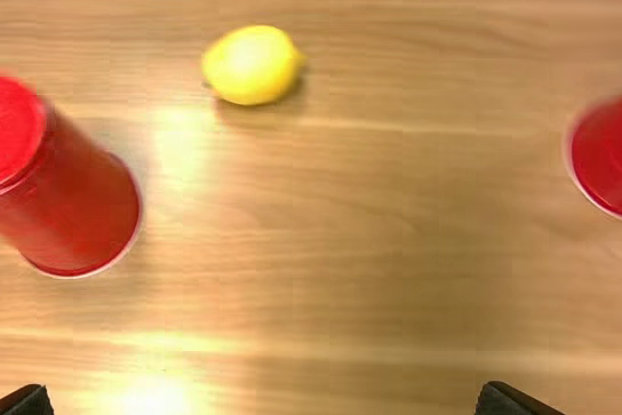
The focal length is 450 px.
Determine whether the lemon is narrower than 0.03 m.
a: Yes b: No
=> b
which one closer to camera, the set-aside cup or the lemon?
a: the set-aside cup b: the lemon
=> a
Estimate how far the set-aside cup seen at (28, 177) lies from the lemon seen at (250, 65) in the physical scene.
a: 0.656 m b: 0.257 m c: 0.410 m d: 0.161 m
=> d
